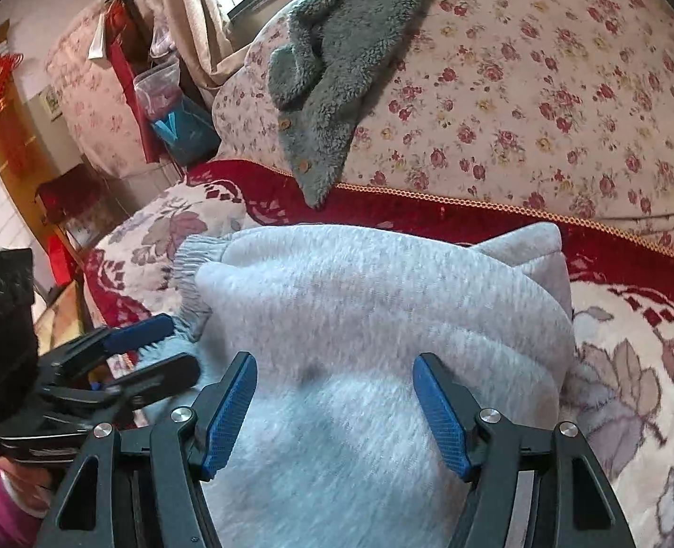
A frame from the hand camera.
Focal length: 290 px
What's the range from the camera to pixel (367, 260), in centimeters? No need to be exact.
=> 14 cm
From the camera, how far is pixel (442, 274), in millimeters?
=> 124 mm
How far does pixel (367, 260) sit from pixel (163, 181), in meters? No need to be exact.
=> 1.54 m
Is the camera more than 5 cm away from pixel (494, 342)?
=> yes
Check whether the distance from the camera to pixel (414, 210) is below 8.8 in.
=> no
